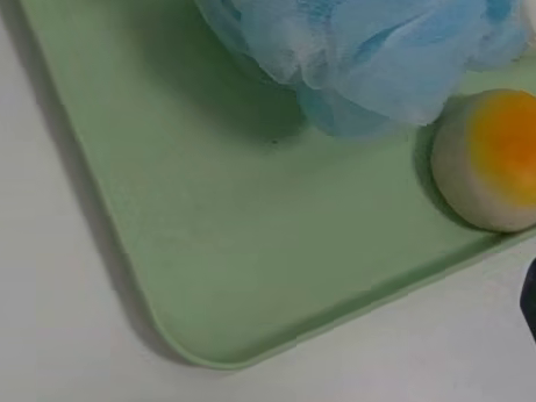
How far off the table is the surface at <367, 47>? 8.0 cm.
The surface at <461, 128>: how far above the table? 2.3 cm.
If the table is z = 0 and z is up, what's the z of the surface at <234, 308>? 0.0 cm.
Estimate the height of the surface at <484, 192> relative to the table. 2.6 cm.
